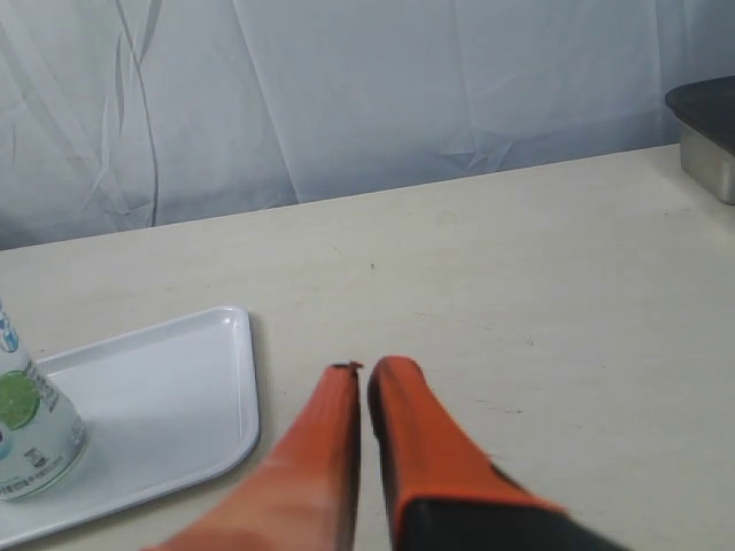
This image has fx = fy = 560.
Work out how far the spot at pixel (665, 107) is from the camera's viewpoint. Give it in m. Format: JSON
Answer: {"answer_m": 0.663}
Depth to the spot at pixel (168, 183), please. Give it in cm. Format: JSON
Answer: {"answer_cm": 75.5}
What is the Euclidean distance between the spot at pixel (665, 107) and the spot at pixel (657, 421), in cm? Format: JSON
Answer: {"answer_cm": 46.2}
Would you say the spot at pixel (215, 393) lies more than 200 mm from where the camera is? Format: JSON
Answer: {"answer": true}
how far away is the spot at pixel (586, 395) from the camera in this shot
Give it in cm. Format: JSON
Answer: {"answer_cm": 35.6}
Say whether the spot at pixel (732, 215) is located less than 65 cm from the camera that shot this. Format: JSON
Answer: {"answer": true}
